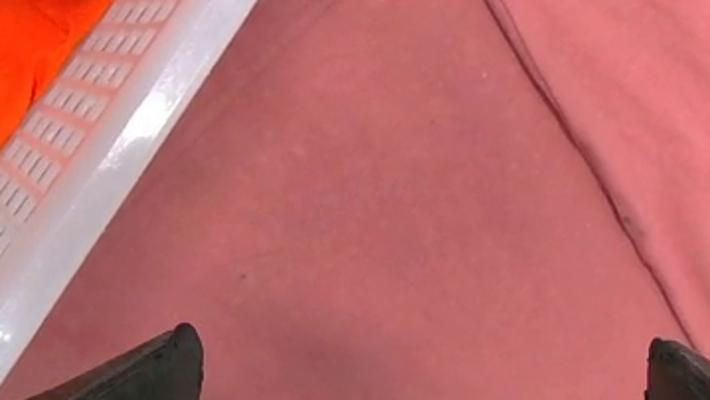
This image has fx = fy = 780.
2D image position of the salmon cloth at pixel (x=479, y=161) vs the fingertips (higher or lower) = higher
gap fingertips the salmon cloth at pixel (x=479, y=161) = 8 inches
